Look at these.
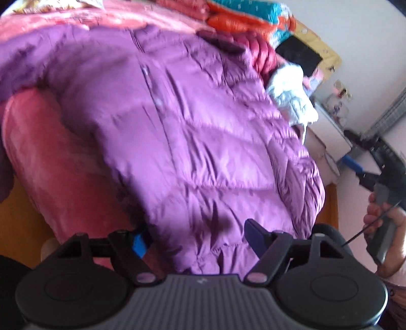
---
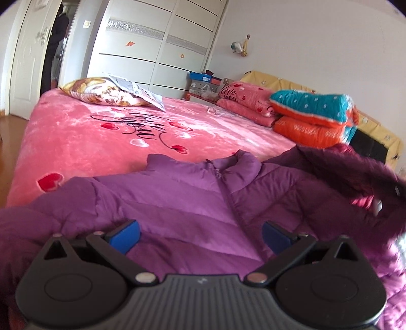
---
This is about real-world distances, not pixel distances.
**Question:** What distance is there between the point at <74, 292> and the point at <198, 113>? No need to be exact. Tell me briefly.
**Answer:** About 1.07 metres apart.

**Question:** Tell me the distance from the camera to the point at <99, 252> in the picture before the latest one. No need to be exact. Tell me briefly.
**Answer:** Estimated at 0.08 metres.

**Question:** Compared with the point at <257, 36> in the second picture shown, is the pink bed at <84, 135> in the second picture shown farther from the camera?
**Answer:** no

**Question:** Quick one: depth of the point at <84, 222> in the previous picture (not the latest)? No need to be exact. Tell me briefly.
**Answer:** 0.16 metres, roughly.

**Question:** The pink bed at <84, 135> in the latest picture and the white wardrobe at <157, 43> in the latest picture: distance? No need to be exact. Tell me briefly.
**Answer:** About 2.07 metres apart.

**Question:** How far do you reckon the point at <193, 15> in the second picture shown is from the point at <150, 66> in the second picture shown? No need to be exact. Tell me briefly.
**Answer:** Straight line: 0.92 metres.

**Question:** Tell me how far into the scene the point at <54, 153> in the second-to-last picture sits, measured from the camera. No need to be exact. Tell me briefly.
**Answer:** Somewhere near 0.17 metres.

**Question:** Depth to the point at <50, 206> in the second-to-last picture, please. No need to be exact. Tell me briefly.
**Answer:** I'd estimate 0.17 metres.

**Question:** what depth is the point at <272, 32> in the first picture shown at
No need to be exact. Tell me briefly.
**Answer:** Somewhere near 0.99 metres.

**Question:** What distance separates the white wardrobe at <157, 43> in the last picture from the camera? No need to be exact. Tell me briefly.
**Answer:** Roughly 1.77 metres.

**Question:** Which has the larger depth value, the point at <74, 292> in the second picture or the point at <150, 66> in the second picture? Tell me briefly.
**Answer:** The point at <150, 66> in the second picture, I'd say.

